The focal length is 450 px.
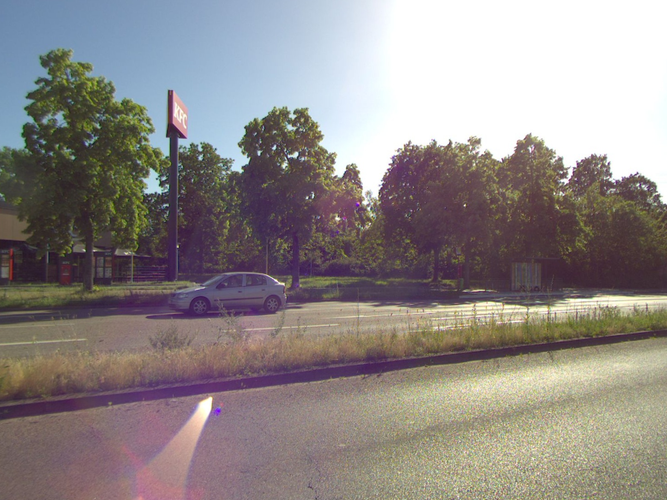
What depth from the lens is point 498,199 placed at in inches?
1663

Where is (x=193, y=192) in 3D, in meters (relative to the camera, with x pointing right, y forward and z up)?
(-15.23, 48.95, 5.99)

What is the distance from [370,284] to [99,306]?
1893 cm

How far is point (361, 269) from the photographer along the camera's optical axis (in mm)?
54043

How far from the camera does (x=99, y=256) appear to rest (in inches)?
1255

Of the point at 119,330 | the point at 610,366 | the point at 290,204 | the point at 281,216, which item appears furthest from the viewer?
the point at 281,216

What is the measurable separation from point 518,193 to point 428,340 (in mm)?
37686

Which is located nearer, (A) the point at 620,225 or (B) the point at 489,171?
(B) the point at 489,171

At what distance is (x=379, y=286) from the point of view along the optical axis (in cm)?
3172

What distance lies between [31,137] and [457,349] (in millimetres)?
22746

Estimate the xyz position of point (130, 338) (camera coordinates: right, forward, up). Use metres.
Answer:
(-3.91, 8.58, -1.64)

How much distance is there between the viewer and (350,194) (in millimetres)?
25392

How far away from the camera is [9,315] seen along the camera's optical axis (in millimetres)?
12957

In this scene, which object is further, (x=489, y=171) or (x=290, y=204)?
(x=489, y=171)

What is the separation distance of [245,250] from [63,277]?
25.9 m

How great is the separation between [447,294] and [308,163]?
11.7 metres

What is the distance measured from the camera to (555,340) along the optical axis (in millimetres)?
8825

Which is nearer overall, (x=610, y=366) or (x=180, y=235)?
(x=610, y=366)

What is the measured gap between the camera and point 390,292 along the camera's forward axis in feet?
88.8

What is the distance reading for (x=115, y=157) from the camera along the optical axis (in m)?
23.9

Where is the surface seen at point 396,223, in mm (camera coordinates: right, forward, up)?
(5849, 42682, 2402)

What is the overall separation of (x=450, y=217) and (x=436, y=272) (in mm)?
12475

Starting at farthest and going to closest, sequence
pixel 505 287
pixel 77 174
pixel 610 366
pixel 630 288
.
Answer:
pixel 630 288
pixel 505 287
pixel 77 174
pixel 610 366
